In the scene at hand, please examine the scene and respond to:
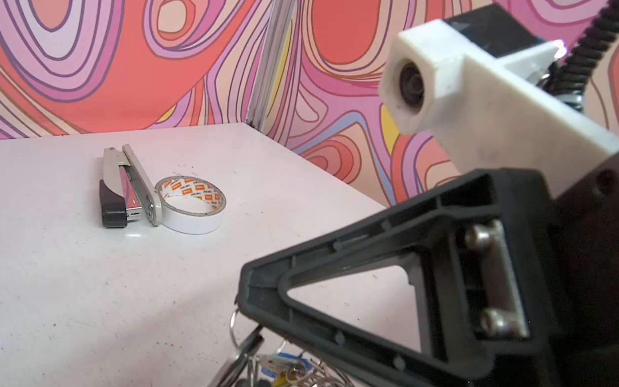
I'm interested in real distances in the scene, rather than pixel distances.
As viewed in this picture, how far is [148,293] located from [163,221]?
0.103 metres

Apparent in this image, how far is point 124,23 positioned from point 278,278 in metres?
0.572

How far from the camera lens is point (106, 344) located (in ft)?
0.750

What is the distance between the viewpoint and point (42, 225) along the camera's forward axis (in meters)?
0.299

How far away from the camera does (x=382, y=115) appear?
695 mm

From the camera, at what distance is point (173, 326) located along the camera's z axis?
0.265 metres

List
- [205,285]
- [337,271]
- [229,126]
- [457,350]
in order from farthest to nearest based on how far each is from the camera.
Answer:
1. [229,126]
2. [205,285]
3. [337,271]
4. [457,350]

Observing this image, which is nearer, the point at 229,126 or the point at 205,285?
the point at 205,285

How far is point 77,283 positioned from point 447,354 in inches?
11.55

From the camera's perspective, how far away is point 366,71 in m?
0.697

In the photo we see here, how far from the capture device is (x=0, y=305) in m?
0.219

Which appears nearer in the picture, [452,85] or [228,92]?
[452,85]

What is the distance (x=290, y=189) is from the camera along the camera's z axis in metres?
0.570

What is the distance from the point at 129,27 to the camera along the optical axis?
0.519 m

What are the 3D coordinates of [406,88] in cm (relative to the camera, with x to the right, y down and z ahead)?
(4.0, -4.2, 15.7)

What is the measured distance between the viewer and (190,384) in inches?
9.09

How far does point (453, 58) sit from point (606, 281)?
0.271 feet

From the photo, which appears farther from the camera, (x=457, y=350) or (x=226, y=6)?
(x=226, y=6)

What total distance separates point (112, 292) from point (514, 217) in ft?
0.964

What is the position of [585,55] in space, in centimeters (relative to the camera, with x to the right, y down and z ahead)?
(9.9, -4.7, 14.5)

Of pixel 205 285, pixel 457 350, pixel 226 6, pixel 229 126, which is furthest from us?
pixel 229 126

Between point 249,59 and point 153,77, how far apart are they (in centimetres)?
24.6

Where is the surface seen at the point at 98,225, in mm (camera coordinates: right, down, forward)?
(-232, 32, 332)
